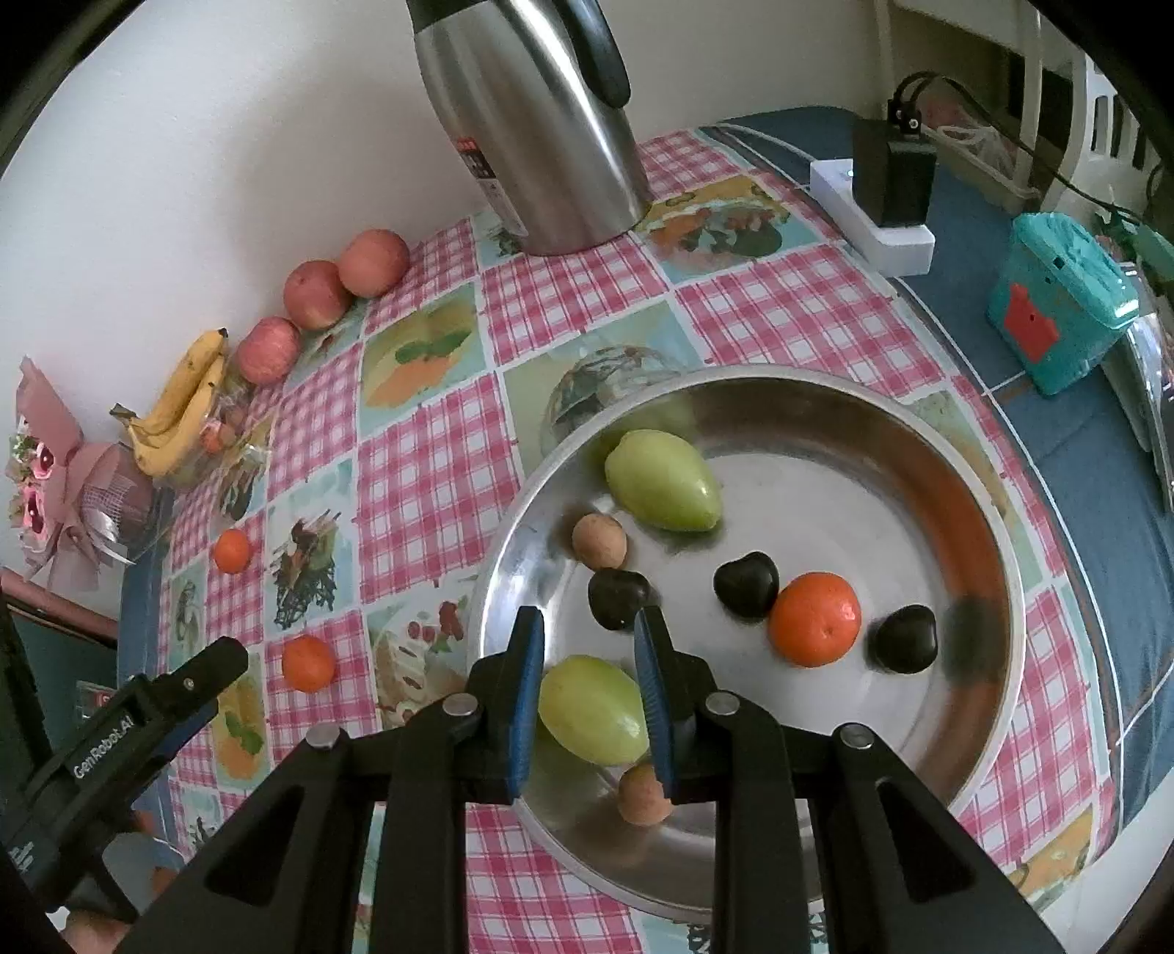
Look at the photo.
Query: Which one, the white power strip or the green fruit at (658, 475), is not the leftmost of the two?
(a) the green fruit (b) the white power strip
Result: (b)
Query: Would you need to add to the white power strip's x-coordinate to reach the centre's x?
(a) no (b) yes
Result: (a)
